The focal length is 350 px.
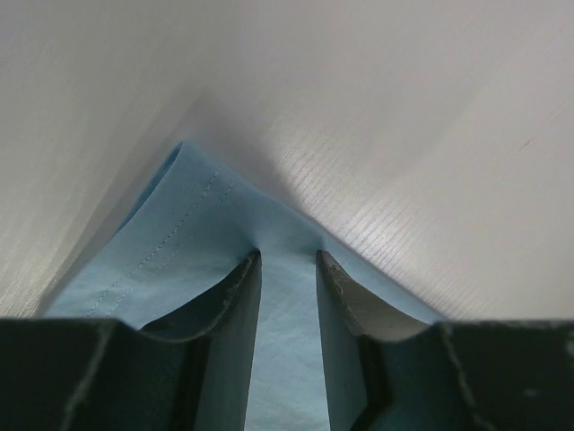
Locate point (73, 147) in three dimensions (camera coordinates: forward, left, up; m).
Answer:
(0.110, 0.072, 0.024)

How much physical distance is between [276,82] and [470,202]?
0.11m

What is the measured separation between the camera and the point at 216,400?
0.06 meters

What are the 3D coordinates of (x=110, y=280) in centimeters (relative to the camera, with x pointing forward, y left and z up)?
(13.4, 7.2, -2.4)

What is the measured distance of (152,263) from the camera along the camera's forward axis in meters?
0.13

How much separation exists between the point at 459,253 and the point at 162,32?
0.542 ft

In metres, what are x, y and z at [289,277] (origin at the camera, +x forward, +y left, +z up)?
(0.150, 0.000, -0.025)

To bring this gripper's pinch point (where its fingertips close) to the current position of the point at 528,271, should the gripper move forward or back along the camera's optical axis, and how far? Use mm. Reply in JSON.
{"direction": "forward", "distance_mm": 48}

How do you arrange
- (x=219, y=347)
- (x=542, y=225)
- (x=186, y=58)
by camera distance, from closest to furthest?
1. (x=219, y=347)
2. (x=186, y=58)
3. (x=542, y=225)

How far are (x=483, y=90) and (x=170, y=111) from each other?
0.12 meters

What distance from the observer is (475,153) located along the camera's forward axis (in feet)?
0.49

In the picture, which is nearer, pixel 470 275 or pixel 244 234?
pixel 244 234

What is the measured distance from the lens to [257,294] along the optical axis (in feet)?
0.42

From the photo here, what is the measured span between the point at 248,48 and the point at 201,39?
1.5 cm

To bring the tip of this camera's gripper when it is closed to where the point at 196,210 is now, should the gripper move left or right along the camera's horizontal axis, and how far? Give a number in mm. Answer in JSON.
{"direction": "left", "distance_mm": 33}

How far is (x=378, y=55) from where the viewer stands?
0.12m

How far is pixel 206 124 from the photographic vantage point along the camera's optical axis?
0.12 meters

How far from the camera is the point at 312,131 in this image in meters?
0.13

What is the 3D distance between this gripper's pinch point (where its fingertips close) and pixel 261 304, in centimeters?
2.4

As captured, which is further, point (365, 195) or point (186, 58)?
point (365, 195)

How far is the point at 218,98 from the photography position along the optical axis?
0.11 meters

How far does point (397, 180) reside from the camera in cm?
14.5

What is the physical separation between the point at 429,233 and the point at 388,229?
23 millimetres

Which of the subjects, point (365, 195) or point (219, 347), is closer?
point (219, 347)

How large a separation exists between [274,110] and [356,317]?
0.08 meters

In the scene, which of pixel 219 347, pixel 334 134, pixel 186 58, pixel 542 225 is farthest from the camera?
pixel 542 225

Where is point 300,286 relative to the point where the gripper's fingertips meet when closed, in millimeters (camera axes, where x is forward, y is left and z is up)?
(5, -6, -12)
